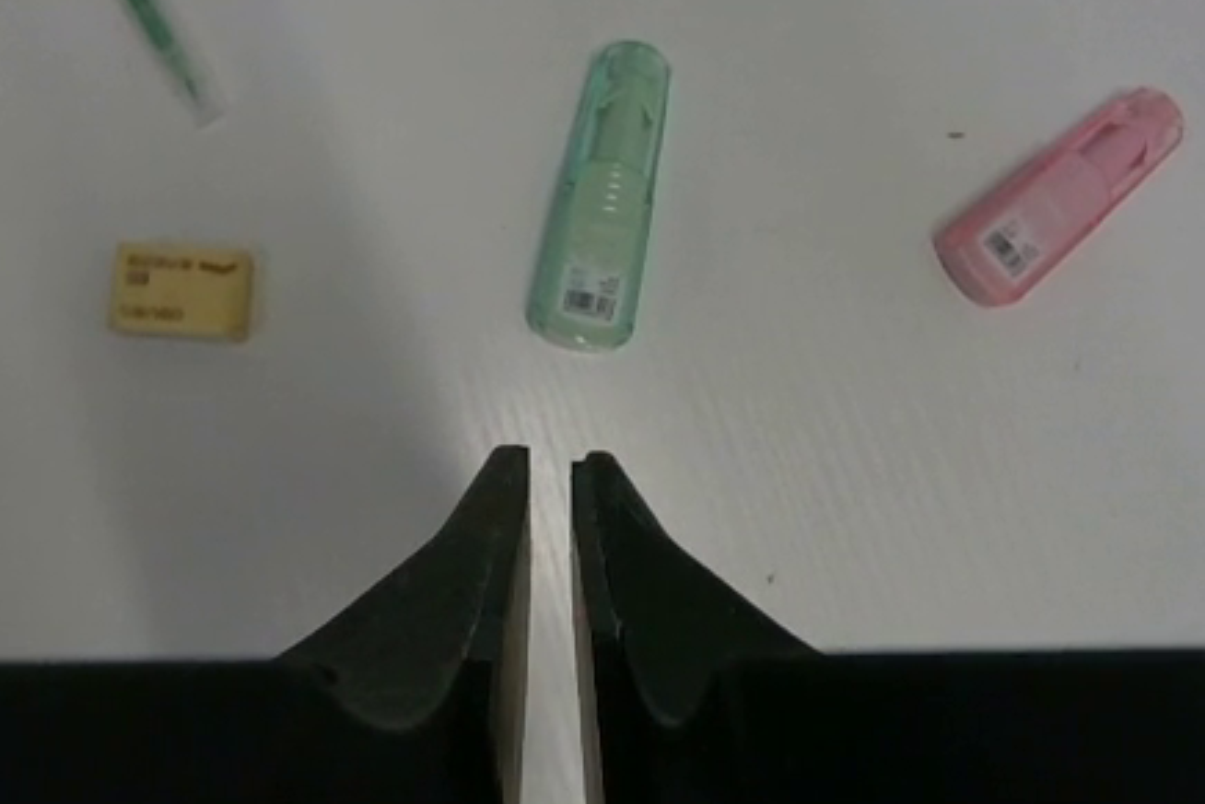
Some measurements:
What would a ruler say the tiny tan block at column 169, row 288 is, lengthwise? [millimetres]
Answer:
My estimate is 33 mm.
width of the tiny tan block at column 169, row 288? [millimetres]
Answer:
It's about 22 mm across.
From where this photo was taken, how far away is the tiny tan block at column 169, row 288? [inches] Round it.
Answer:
11 in, roughly.
